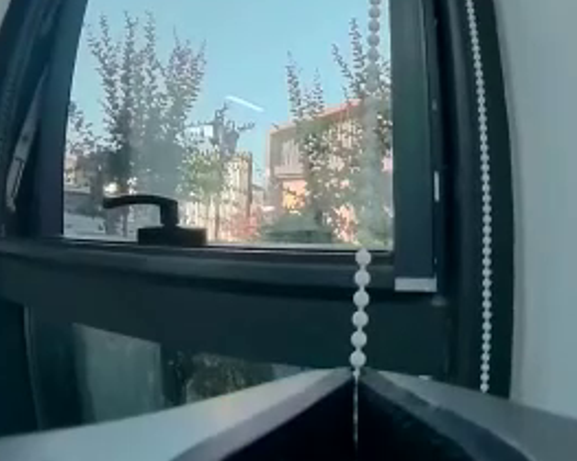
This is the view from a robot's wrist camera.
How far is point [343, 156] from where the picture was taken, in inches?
Maybe 14.4 in.
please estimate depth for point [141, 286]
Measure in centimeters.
That's 34.8 cm.
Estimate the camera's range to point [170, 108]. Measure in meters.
About 0.463 m from the camera.
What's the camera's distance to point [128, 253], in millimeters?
Roughly 353 mm from the viewpoint.
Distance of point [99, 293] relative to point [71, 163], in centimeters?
~31.5 cm
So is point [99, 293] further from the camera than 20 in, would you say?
no
